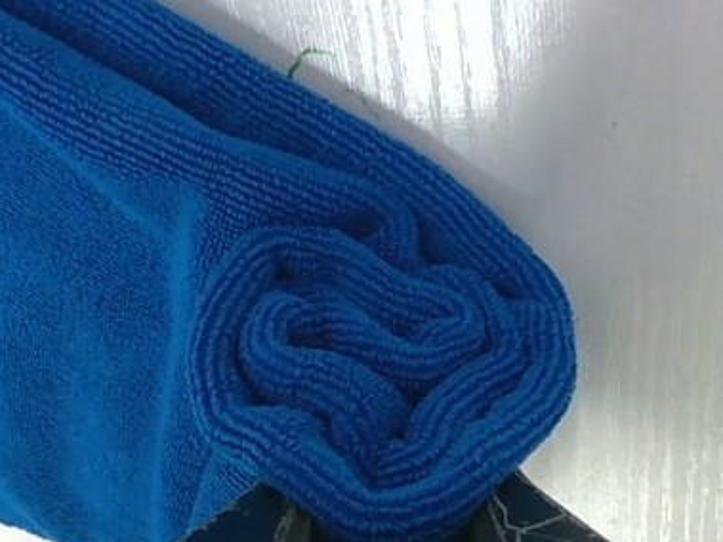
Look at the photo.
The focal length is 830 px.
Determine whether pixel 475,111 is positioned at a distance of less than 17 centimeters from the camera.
yes

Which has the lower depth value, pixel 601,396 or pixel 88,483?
It looks like pixel 601,396 is nearer.

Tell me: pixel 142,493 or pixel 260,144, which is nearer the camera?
Looks like pixel 260,144.

